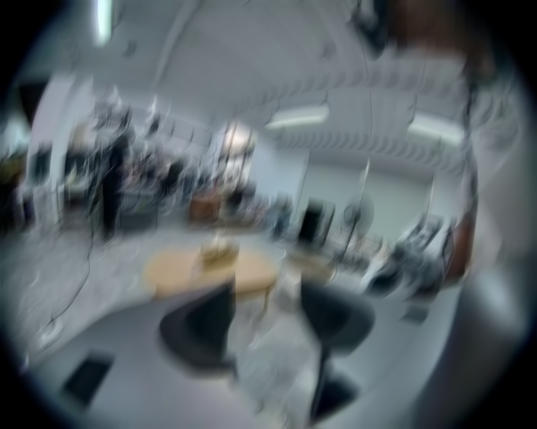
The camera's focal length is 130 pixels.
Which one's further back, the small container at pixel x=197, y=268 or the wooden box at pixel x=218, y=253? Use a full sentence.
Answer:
Between the small container at pixel x=197, y=268 and the wooden box at pixel x=218, y=253, the object deeper in the scene is the wooden box.
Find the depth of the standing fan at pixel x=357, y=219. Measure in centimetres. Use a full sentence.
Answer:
The scene depth at the standing fan at pixel x=357, y=219 is 251 cm.
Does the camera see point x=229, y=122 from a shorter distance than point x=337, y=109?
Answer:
nope
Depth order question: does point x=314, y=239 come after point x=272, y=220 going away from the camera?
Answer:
nope
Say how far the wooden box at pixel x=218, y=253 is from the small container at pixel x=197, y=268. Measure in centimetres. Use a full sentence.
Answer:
Taking depth into account, the wooden box at pixel x=218, y=253 and the small container at pixel x=197, y=268 are 20 cm apart.
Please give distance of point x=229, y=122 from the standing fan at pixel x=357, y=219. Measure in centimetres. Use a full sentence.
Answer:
Taking depth into account, point x=229, y=122 and the standing fan at pixel x=357, y=219 are 407 cm apart.
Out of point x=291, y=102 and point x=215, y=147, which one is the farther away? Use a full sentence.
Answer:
Between point x=291, y=102 and point x=215, y=147, the object deeper in the scene is point x=215, y=147.
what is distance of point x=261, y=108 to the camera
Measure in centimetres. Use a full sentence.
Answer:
The depth of point x=261, y=108 is 224 cm.
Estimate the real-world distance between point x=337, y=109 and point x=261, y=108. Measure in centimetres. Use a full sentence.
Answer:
The Euclidean distance from point x=337, y=109 to point x=261, y=108 measures 156 cm.
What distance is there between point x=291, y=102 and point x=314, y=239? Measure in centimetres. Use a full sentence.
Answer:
Point x=314, y=239 lies at a distance from point x=291, y=102 of about 325 cm.
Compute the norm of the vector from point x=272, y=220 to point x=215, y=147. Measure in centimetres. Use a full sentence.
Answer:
A string stretched from point x=272, y=220 to point x=215, y=147 would measure 744 cm.
